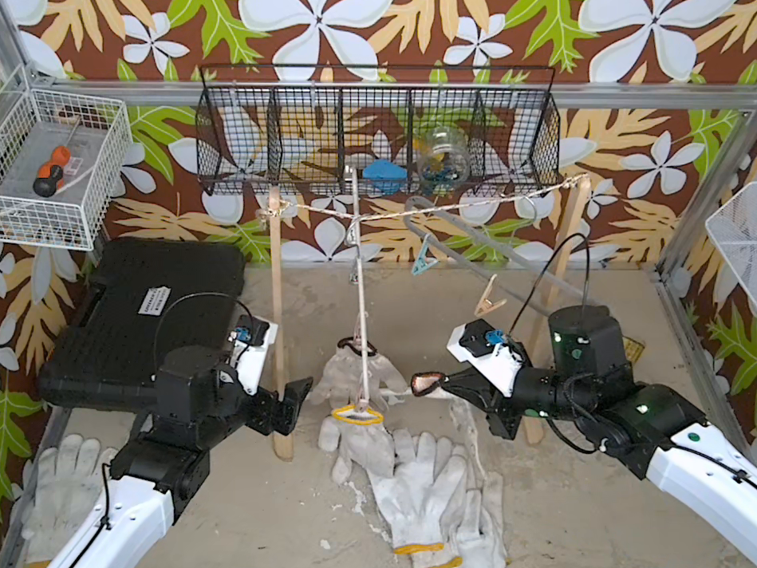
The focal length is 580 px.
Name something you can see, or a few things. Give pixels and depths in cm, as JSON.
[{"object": "white wire basket", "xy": [45, 165], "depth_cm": 81.7}, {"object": "blue object in basket", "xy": [382, 175], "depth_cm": 95.9}, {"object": "black plastic tool case", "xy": [124, 336], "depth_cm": 103.4}, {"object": "clear glass jar", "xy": [446, 164], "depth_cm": 99.5}, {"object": "orange black screwdriver", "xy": [51, 175], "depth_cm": 81.1}, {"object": "black wire basket", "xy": [317, 128], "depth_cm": 100.7}]
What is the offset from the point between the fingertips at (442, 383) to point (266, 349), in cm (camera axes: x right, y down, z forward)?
-21.9, -4.6, -4.0
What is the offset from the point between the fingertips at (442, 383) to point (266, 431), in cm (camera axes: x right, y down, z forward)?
-22.2, 5.8, -1.8
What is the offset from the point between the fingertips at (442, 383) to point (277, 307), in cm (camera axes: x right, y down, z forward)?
-22.0, -9.9, 5.8
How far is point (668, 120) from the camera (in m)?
1.012
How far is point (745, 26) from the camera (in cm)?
89.1
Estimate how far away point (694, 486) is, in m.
0.506
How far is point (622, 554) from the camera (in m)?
0.863
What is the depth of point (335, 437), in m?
0.906
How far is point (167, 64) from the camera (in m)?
0.927
